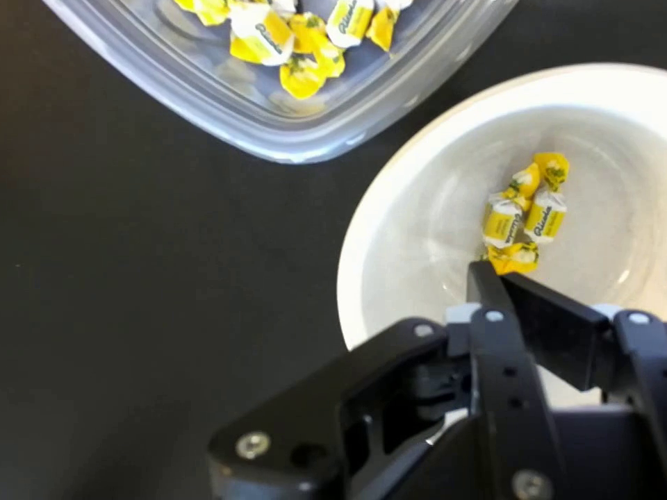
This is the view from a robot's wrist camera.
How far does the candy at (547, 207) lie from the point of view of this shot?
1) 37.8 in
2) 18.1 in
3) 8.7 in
3) 8.7 in
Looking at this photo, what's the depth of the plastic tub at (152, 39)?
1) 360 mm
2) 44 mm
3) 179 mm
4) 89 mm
3) 179 mm
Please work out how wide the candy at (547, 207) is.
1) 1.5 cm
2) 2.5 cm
1) 1.5 cm
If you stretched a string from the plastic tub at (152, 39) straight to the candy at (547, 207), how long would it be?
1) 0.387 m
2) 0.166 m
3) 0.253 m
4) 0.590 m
2) 0.166 m
